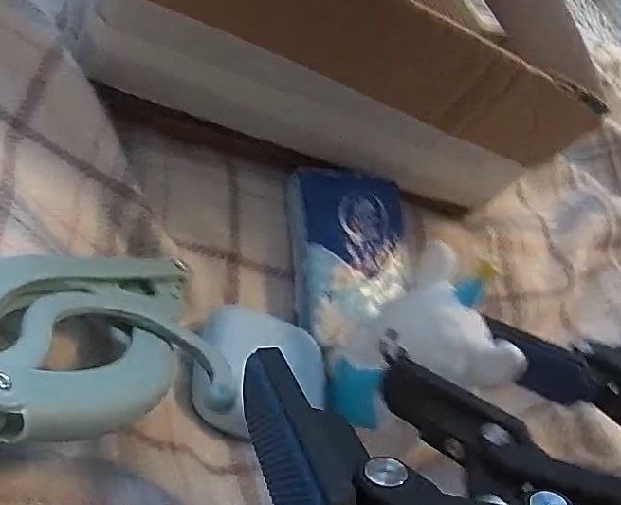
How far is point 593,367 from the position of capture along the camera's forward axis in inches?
7.36

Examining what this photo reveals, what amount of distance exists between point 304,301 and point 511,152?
0.380 feet

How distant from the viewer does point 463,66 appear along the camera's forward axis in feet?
0.68

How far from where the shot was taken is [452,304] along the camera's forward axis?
7.56 inches

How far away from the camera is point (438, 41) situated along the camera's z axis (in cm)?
19.5

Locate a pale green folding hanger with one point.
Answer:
(46, 361)

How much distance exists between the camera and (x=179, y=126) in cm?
23.5

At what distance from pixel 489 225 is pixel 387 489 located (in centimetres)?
24.7

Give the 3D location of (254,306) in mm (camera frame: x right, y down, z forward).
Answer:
(-22, 21, 228)

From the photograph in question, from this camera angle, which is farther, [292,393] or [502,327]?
[502,327]

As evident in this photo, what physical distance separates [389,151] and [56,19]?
145 mm

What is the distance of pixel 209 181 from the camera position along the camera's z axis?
23.4cm

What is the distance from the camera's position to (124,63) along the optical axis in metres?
0.20

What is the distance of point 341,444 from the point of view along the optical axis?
0.09 m

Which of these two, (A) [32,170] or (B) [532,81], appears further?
(B) [532,81]

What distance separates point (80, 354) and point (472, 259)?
21.6cm

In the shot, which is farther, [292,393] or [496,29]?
[496,29]

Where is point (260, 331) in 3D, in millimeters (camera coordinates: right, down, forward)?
(-18, 28, 209)
